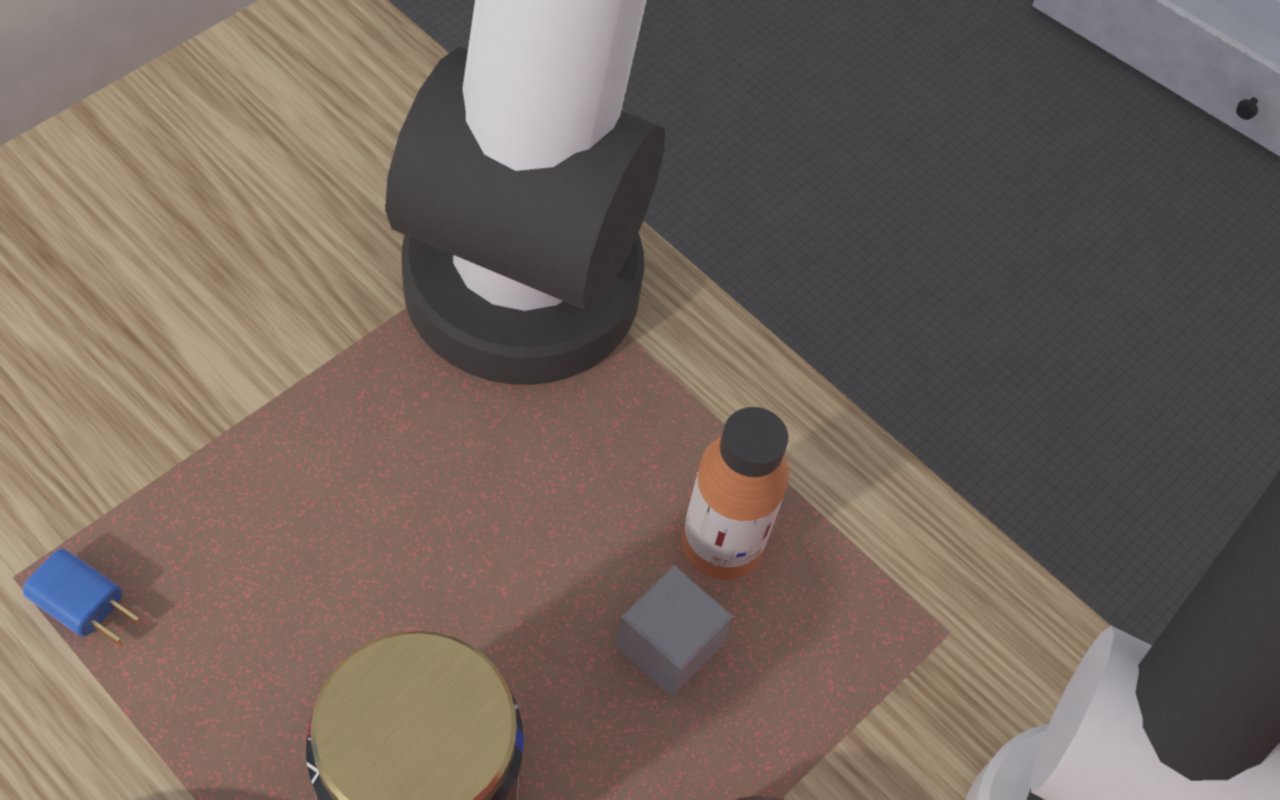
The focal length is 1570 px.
Between the cube seen at (673, 630) and the point at (163, 20), the object deeper in the scene is the point at (163, 20).
From the lens, the plug seen at (75, 594) is about 74.2 centimeters away.
The distance from the camera to the point at (538, 255) is 75.9 centimeters.
Of the point at (387, 793) and the bottle seen at (737, 495), the one nearer the lens is the point at (387, 793).
Comparing the point at (1252, 510) and the point at (687, 341), the more distant object is the point at (687, 341).
